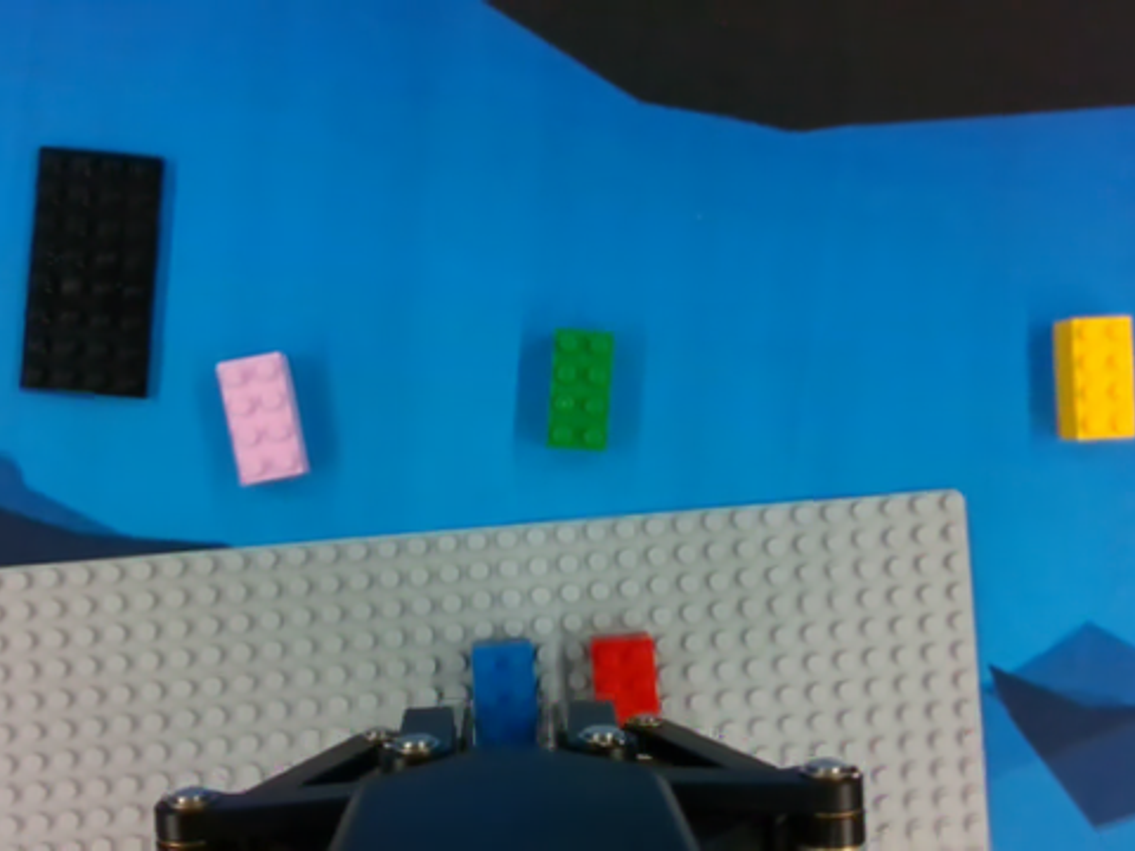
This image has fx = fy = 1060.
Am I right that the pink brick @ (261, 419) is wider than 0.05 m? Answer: No.
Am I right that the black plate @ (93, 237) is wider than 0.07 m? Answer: No.
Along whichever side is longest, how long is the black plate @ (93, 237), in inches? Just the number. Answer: 2.5
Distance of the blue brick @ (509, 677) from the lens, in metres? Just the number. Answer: 0.273
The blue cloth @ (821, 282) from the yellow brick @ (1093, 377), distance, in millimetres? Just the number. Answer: 74
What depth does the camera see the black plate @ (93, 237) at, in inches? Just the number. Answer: 11.0
